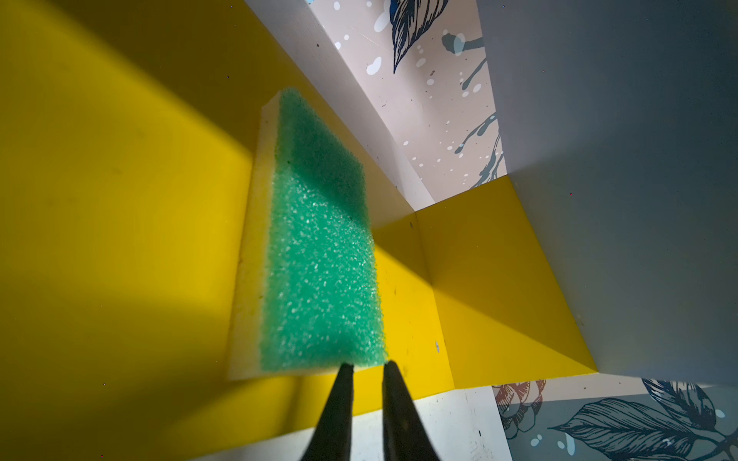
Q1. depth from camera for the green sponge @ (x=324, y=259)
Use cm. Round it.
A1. Looks like 10 cm.

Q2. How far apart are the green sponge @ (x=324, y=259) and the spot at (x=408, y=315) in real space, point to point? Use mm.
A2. Just about 137 mm.

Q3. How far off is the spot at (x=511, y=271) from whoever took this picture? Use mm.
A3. It's roughly 270 mm from the lens.

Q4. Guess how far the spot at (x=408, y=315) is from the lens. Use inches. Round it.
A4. I'd estimate 9 in.

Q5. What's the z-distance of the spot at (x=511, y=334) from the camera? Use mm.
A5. I'd say 252 mm.

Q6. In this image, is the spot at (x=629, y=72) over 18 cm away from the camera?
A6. No

